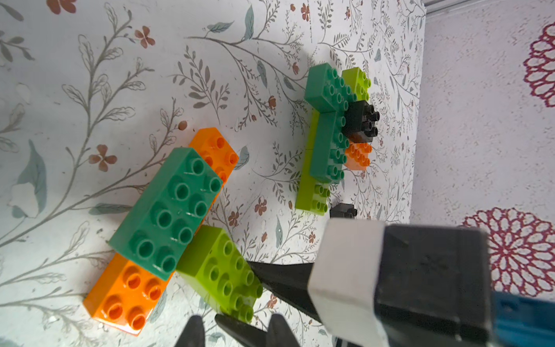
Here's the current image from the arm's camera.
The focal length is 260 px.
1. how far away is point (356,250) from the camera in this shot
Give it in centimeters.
Approximately 8.6 cm.
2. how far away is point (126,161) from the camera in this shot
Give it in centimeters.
Approximately 14.6 cm.
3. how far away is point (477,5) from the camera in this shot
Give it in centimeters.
Approximately 69.0 cm.
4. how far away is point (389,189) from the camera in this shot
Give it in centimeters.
Approximately 54.6 cm.
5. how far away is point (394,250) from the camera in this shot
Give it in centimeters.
Approximately 8.1 cm.
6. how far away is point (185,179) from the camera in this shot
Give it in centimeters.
Approximately 14.1 cm.
